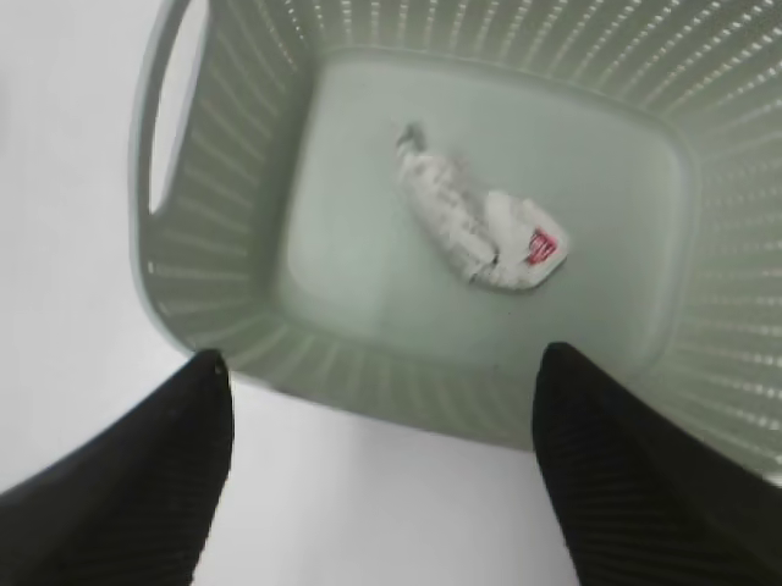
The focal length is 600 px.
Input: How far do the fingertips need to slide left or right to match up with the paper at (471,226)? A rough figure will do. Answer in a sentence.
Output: That's 3 cm right.
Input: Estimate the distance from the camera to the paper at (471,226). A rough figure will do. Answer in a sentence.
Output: I'd estimate 22 cm.
